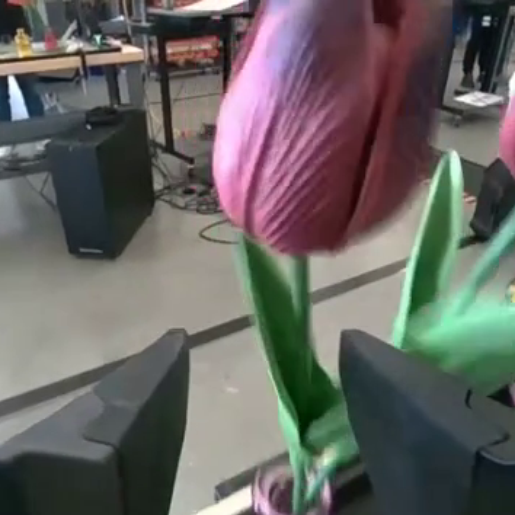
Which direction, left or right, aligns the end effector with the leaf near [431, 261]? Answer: right
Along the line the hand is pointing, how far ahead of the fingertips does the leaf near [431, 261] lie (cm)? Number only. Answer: 5.0
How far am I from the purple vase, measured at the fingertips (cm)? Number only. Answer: 11.9
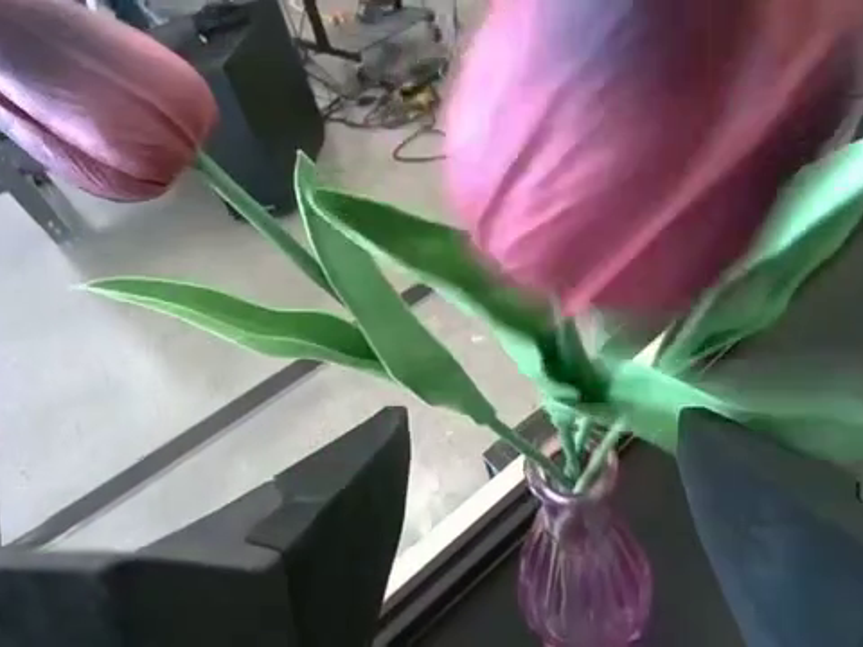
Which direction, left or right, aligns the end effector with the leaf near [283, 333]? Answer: left
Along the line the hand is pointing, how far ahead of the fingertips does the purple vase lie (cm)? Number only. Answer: 10.6
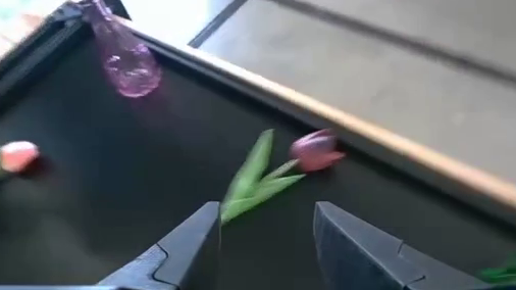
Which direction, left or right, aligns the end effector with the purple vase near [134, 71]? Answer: left
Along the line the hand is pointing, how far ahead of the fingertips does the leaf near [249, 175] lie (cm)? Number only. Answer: 24.1
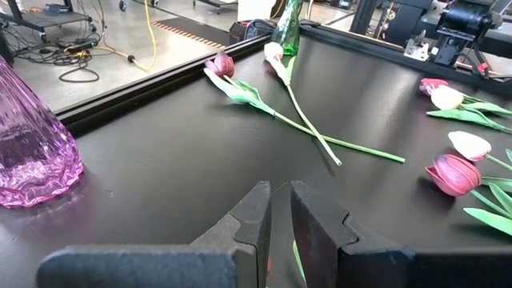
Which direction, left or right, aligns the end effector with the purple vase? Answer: left
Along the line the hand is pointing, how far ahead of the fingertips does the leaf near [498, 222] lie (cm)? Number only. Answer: 10.6
